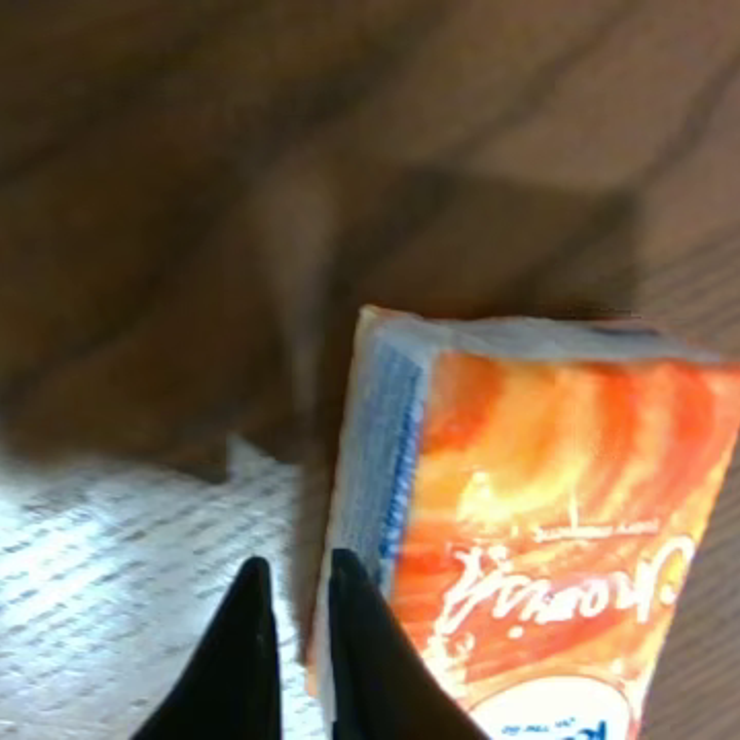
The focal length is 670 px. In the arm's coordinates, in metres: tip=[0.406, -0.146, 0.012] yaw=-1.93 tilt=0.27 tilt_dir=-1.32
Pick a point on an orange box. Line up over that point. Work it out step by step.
Orange box: at (541, 430)
Where the gripper would land: (258, 538)
Gap right in the picture ≈ 0.035 m
Gap up in the picture ≈ 0.026 m
Picture right, in the arm's axes = (cos(yaw), sin(yaw)) = (cos(-1.93), sin(-1.93)) = (-0.352, -0.936)
Picture up, in the arm's axes = (-sin(yaw), cos(yaw)) = (0.936, -0.352)
Move = gap right × picture right + gap up × picture up = 0.035 × (-0.352, -0.936) + 0.026 × (0.936, -0.352) = (0.012, -0.042) m
New position = tip + move = (0.406, -0.146) + (0.012, -0.042) = (0.418, -0.188) m
Distance to move = √(0.012² + (-0.042)²) = 0.044 m
Lined up before moving (within 0.02 m)? 0.044 ≥ 0.02, so no
